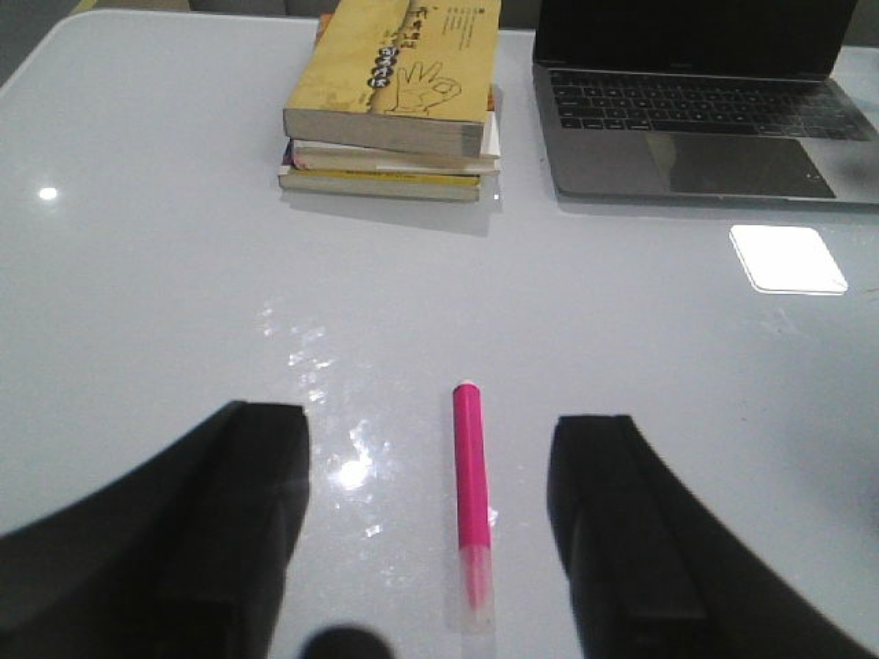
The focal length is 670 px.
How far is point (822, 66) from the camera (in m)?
0.676
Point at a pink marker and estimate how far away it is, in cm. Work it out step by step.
Pixel: (474, 534)
Endpoints: (465, 381), (479, 631)
Size in pixels = √((479 - 465)² + (631 - 381)²) = 250 px
Actual size ≈ 12.6 cm
Depth = focal length × actual size / size in pixels = 670 × 12.6 / 250 = 33.8 cm
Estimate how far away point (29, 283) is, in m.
0.435
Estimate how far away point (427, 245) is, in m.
0.483
